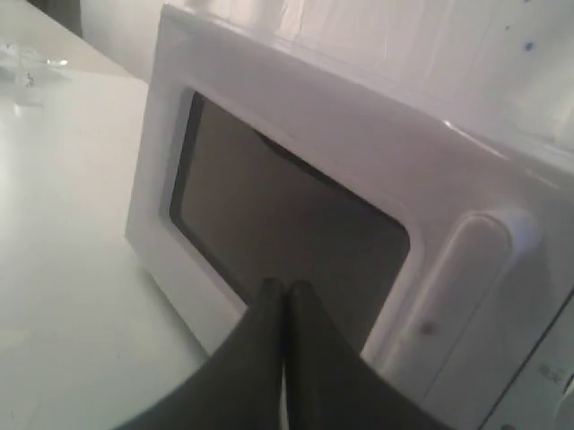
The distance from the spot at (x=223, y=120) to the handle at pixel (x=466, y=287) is twenty centimetres.
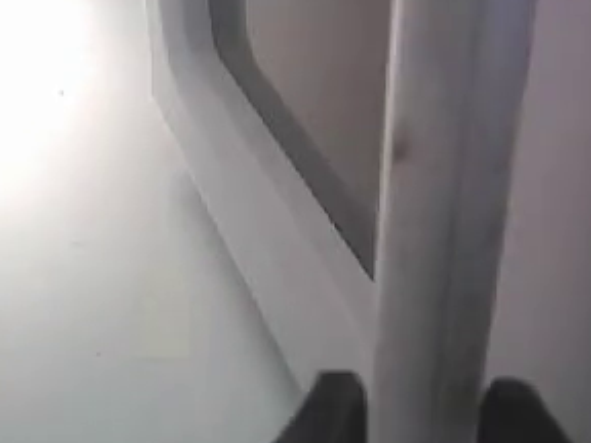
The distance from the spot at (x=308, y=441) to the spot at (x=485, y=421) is two centimetres.
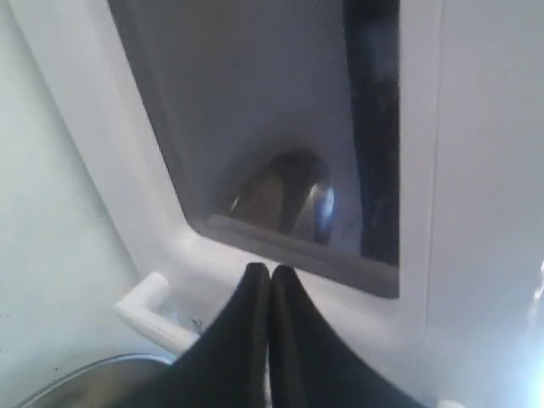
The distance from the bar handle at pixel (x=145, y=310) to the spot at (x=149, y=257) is three centimetres.
